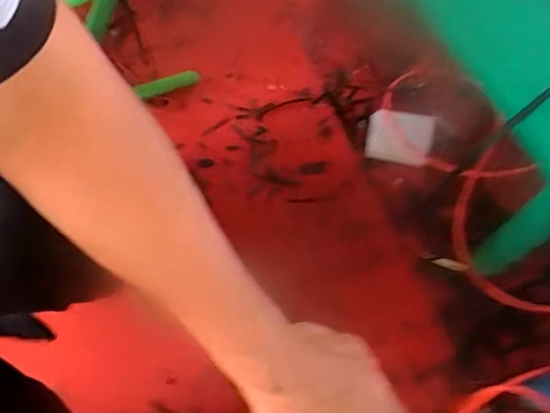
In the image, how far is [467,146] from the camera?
1.039 meters

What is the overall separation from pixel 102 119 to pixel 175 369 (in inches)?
31.45

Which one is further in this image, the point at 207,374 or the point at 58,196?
the point at 207,374

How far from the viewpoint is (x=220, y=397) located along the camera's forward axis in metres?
0.929

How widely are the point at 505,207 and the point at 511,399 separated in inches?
13.71

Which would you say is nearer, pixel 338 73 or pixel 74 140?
pixel 74 140

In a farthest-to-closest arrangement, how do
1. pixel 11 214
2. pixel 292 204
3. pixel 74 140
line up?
1. pixel 292 204
2. pixel 11 214
3. pixel 74 140

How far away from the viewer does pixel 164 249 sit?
0.852 ft

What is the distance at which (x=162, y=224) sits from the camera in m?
0.251

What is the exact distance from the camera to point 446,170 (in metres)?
1.026

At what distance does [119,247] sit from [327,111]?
35.66 inches

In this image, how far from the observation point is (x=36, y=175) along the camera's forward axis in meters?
0.237

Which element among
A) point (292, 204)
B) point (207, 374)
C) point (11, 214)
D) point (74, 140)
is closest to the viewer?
point (74, 140)

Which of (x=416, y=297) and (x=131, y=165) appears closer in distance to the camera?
(x=131, y=165)

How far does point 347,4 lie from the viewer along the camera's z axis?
50.14 inches

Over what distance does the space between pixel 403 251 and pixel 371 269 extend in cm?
7.0

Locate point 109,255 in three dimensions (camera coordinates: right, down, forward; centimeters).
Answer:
(-8.6, 2.5, 26.4)

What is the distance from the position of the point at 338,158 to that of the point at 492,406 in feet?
1.783

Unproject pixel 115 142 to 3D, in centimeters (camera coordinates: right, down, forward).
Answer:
(-7.3, -2.9, 23.2)

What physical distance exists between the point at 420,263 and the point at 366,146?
26.6 cm

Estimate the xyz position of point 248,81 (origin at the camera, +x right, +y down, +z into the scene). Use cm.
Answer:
(-5.9, -27.9, 113.0)

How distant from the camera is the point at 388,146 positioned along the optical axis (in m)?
1.061

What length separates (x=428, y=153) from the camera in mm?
1042
